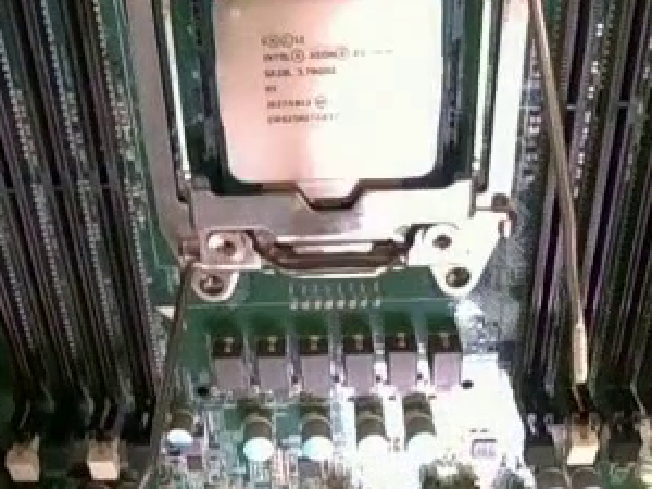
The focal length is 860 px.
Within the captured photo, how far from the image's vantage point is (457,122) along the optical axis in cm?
17.5

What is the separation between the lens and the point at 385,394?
21.3cm

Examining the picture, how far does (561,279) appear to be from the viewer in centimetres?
19.4

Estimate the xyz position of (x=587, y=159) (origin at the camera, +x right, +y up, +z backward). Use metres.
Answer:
(0.054, 0.017, -0.184)

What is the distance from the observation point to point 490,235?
190mm

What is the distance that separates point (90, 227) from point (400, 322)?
0.075m

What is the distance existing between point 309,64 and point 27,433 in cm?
11.2

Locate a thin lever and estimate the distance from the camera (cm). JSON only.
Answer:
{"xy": [566, 211], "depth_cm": 18.4}

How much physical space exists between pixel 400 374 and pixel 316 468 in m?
0.043

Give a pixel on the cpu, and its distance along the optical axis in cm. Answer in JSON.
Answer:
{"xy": [329, 79], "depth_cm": 16.8}

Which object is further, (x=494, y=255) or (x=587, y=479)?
(x=587, y=479)

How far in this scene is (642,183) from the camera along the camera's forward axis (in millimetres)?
184

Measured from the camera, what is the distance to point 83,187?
18.5 cm

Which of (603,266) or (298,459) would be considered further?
(298,459)

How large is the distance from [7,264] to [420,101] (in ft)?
0.328

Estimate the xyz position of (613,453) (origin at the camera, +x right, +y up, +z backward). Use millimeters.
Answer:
(68, -49, -200)

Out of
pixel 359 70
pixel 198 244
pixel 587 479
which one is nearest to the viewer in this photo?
pixel 359 70

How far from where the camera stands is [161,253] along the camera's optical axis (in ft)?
0.637

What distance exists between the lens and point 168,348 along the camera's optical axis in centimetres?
20.5
